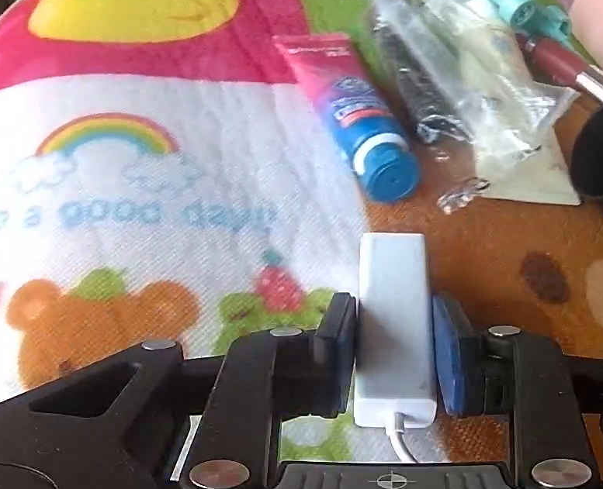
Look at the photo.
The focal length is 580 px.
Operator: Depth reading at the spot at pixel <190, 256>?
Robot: I'd say 188 millimetres.
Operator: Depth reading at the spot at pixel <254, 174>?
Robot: I'd say 220 millimetres.
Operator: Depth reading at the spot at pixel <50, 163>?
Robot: I'd say 207 millimetres.
